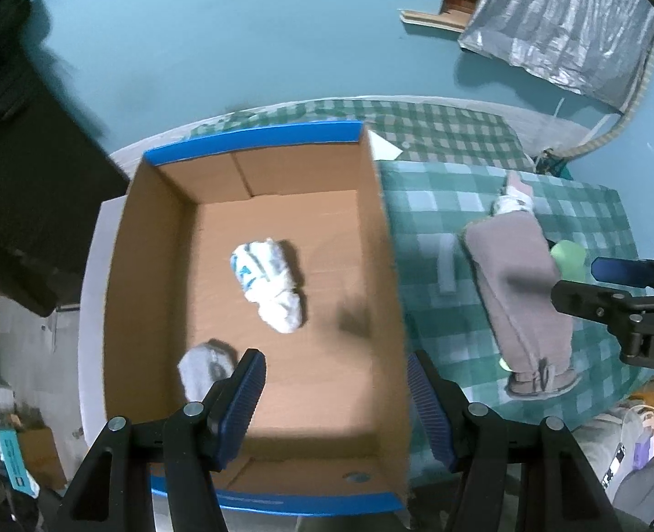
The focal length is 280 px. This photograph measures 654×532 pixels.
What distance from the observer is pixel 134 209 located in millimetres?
219

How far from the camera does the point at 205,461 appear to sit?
0.184 ft

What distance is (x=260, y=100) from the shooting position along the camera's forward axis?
29.19 inches

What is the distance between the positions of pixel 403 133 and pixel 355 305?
697mm

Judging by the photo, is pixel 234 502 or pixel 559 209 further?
pixel 559 209

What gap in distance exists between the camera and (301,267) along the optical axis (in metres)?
0.297

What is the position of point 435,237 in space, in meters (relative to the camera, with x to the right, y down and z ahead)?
(0.126, -0.034, 0.308)

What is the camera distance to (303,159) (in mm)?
268

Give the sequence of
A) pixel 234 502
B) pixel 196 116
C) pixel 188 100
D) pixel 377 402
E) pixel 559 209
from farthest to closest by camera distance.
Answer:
1. pixel 196 116
2. pixel 188 100
3. pixel 559 209
4. pixel 377 402
5. pixel 234 502

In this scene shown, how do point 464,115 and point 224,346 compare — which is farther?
point 464,115

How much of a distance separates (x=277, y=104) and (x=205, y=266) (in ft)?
2.273

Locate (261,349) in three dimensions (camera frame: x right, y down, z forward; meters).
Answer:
(-0.066, 0.084, 0.269)

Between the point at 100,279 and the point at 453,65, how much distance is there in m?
1.011

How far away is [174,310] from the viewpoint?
282mm

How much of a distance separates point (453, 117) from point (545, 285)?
31.29 inches

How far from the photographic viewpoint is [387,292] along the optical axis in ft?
0.633

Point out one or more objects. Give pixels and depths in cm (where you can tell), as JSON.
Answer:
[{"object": "silver cover", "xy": [560, 32]}, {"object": "rolled grey sock", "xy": [202, 373], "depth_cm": 22.5}, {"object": "blue-rimmed cardboard box", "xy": [254, 135], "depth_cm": 22.9}]

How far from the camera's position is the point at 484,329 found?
0.272m
